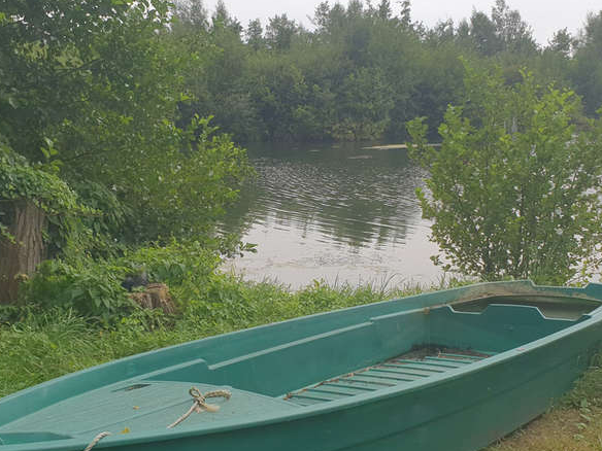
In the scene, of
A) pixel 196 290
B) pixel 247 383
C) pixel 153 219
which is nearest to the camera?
pixel 247 383

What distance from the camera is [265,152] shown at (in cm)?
3915

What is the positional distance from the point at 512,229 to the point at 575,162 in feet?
3.30

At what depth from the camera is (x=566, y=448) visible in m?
4.39

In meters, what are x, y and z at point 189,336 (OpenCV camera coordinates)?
(-0.89, 0.88, 5.90)

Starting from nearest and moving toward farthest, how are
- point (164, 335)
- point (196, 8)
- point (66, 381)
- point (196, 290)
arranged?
1. point (66, 381)
2. point (164, 335)
3. point (196, 290)
4. point (196, 8)

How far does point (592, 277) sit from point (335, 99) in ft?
132

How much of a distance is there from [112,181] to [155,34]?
1596 millimetres

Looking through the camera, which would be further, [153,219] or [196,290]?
[153,219]

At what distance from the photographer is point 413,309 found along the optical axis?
5.83 m

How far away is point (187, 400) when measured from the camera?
138 inches

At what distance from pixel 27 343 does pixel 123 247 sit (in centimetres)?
242

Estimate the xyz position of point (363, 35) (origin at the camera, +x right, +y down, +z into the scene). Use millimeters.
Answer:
(4552, -13790, 55800)

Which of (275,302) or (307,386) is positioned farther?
(275,302)

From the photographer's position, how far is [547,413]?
16.5ft

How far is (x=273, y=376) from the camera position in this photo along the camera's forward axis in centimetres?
455

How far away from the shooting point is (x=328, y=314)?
16.9 feet

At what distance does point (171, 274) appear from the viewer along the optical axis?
702 centimetres

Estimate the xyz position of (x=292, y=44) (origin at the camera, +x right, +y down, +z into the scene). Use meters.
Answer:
(-0.69, -14.08, 59.85)

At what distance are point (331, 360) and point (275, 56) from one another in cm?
4836

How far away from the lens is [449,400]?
12.8 ft

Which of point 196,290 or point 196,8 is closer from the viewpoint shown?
point 196,290

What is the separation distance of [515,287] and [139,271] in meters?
3.35
